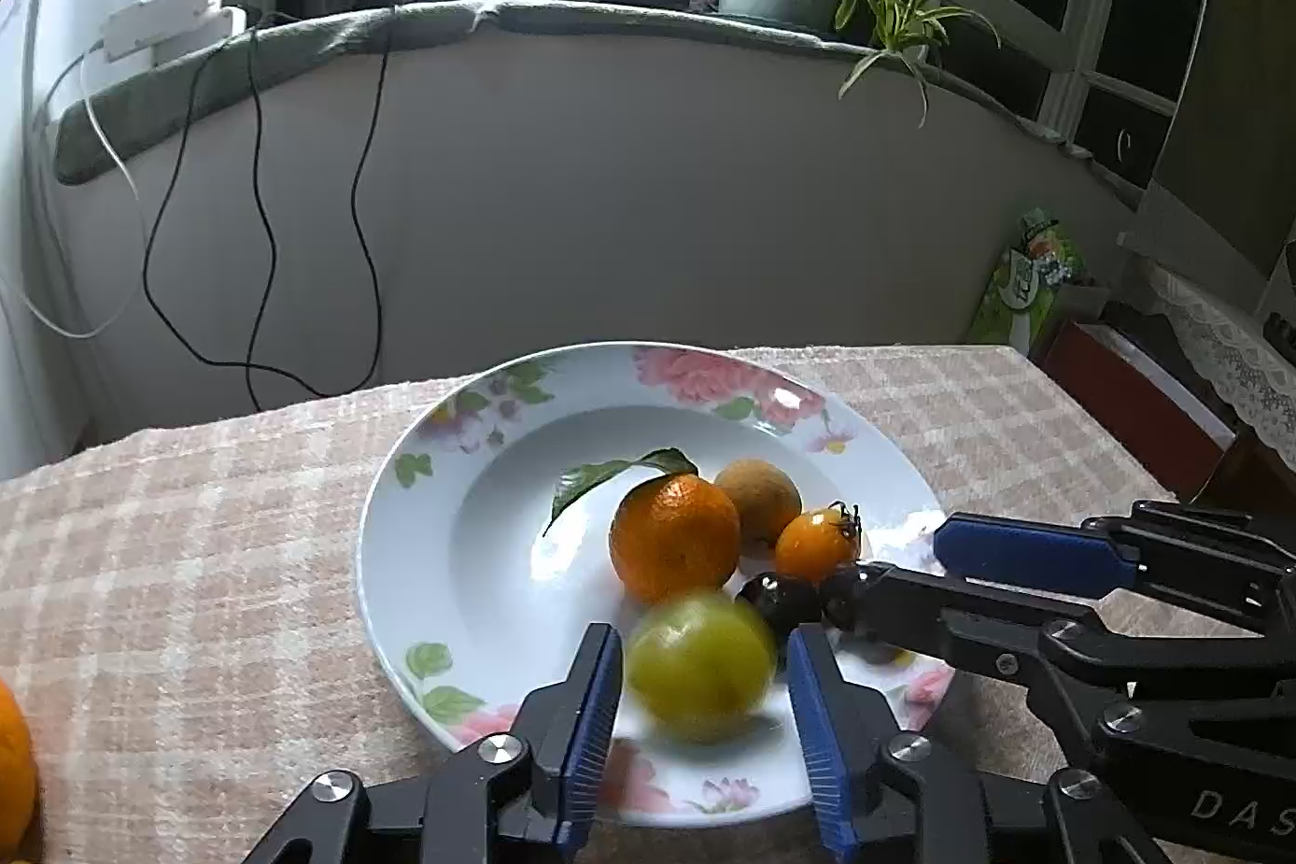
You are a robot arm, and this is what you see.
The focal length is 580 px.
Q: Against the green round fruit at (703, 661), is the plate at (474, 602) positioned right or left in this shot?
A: left
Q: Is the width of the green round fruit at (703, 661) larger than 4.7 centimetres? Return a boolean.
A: false
